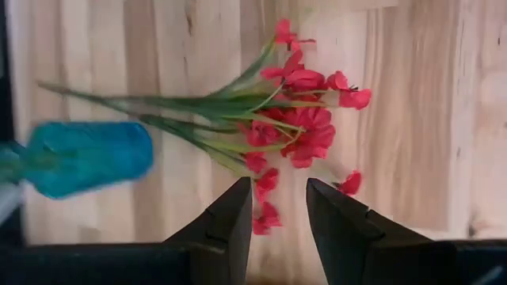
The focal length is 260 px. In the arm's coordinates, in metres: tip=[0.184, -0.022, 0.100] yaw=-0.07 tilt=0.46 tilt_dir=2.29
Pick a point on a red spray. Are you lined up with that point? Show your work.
Red spray: at (297, 127)
Where the gripper would land: (313, 161)
Error right in the image ≈ -0.011 m
Error up in the image ≈ 0.026 m
Image right, in the arm's axes = (cos(yaw), sin(yaw)) = (cos(-0.07), sin(-0.07)) = (0.998, -0.070)
Image up, in the arm's axes = (-sin(yaw), cos(yaw)) = (0.070, 0.998)
Move = error right * image right + error up * image up = -0.011 * (0.998, -0.070) + 0.026 * (0.070, 0.998) = (-0.009, 0.027) m
Target = tip + move = (0.184, -0.022) + (-0.009, 0.027) = (0.175, 0.005) m
Distance to move = sqrt((-0.009)^2 + 0.027^2) = 0.028 m
Lined up (within 0.02 m)? 0.028 >= 0.02, so no
